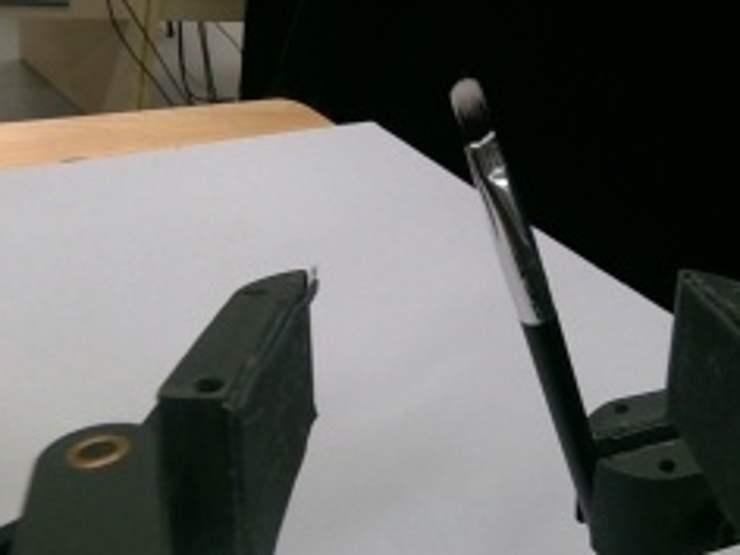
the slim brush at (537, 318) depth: 0.100 m
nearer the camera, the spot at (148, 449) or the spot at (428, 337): the spot at (148, 449)
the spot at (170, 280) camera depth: 0.366 m
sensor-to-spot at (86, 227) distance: 0.386 m
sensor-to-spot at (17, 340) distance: 0.307 m
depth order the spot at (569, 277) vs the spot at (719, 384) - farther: the spot at (569, 277)
